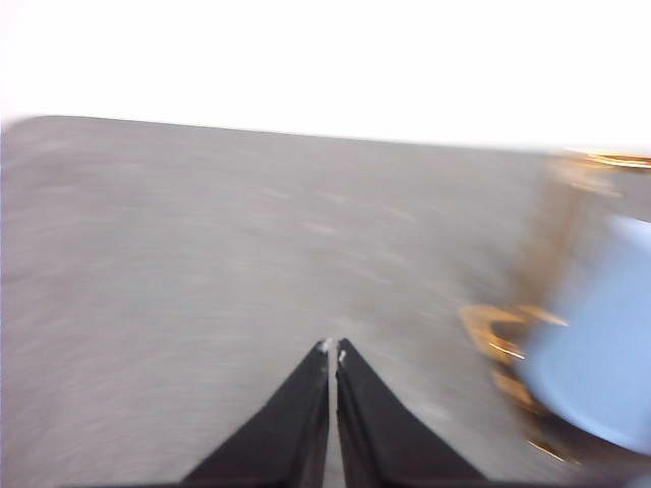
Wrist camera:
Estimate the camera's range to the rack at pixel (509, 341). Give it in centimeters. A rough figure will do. Approximately 39 cm
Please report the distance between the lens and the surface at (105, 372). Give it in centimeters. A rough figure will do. Approximately 32 cm
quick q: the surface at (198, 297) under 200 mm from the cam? No
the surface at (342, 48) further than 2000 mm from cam No
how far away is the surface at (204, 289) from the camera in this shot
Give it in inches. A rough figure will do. Approximately 16 in
